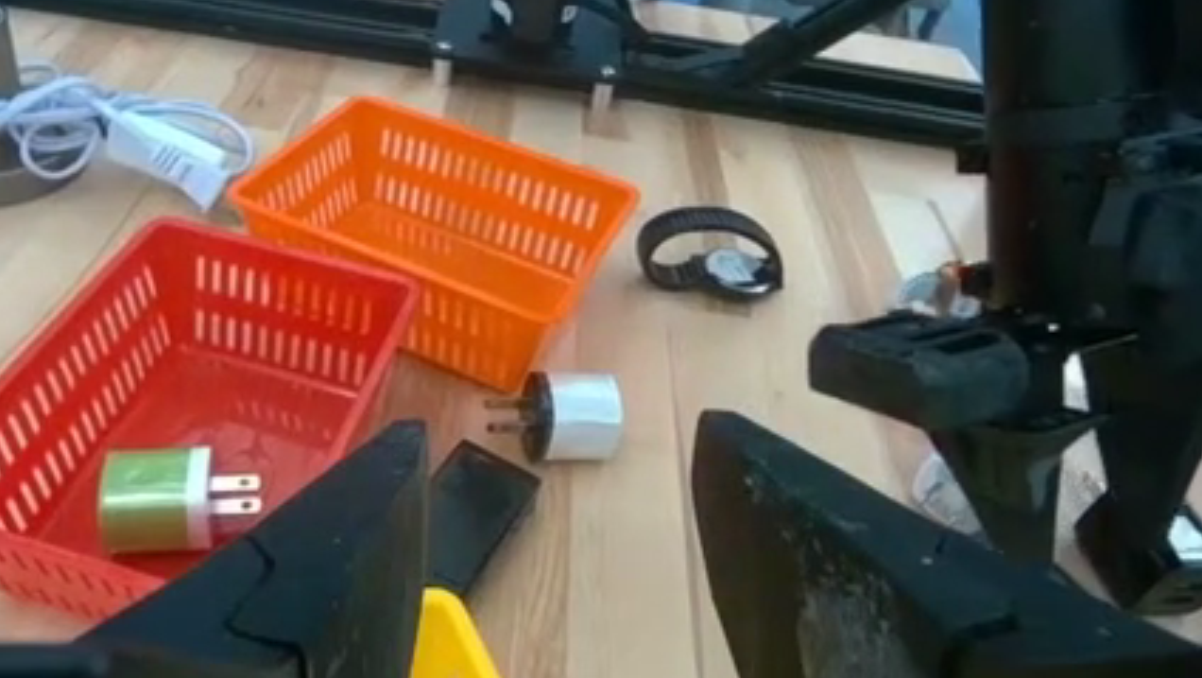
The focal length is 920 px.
### To move the view from the green-and-white plug near 157,497 over to the white plug near 574,418, should the camera pan right or left?
right

### An arm moving in from the image's left side grabs the first object it reaches horizontally. Which is it, the green-and-white plug near 157,497 or the white plug near 574,418?
the green-and-white plug

